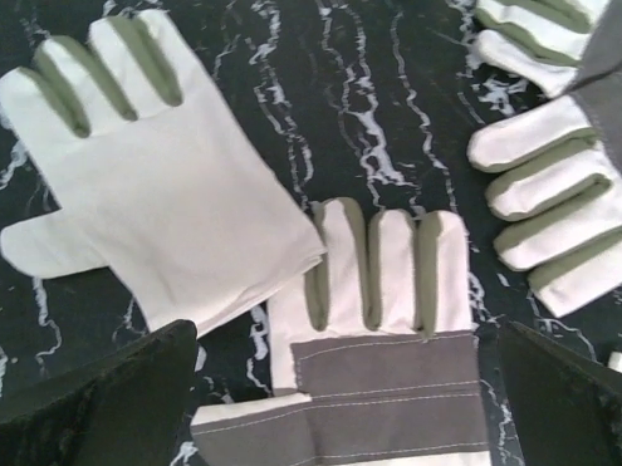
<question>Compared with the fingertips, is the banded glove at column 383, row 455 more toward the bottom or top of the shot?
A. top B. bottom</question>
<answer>B. bottom</answer>
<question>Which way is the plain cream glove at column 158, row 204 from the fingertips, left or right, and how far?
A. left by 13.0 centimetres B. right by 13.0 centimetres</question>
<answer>A. left by 13.0 centimetres</answer>
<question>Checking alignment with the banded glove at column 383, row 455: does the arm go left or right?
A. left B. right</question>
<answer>B. right</answer>
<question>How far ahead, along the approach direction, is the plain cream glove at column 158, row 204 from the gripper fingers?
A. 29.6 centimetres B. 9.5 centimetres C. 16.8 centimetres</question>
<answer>C. 16.8 centimetres</answer>
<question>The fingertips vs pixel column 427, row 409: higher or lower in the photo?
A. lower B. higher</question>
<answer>B. higher</answer>
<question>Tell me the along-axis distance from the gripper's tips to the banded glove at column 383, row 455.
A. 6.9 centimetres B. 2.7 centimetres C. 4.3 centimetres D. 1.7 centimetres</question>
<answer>B. 2.7 centimetres</answer>
